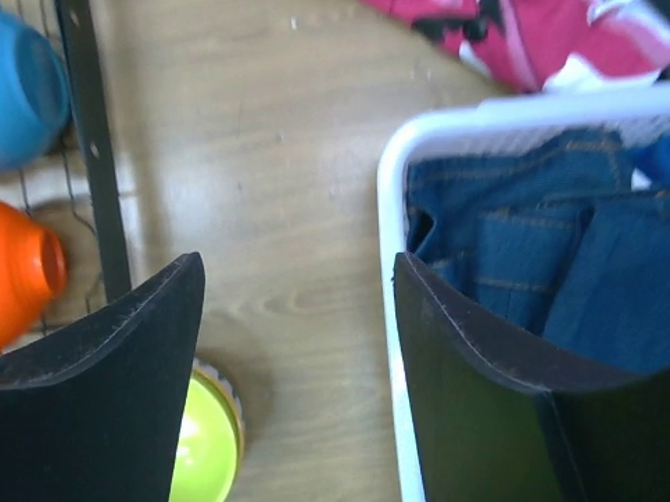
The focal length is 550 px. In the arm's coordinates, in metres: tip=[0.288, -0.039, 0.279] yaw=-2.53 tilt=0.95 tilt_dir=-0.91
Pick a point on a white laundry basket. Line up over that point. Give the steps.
White laundry basket: at (501, 125)
Where the gripper would land: (334, 246)
Offset right in the image ≈ 0.100 m
Offset up in the image ≈ 0.070 m
Image right, in the arm's axes = (cos(yaw), sin(yaw)) = (cos(-2.53), sin(-2.53)) = (-0.819, -0.574)
Image up, in the arm's axes = (-sin(yaw), cos(yaw)) = (0.574, -0.819)
Move = offset right × image right + offset up × image up = 0.100 × (-0.819, -0.574) + 0.070 × (0.574, -0.819) = (-0.042, -0.115) m
Target = tip + move = (0.288, -0.039) + (-0.042, -0.115) = (0.246, -0.154) m
Distance to move = √((-0.042)² + (-0.115)²) = 0.122 m
Lined up already (within 0.02 m)? 0.122 ≥ 0.02, so no
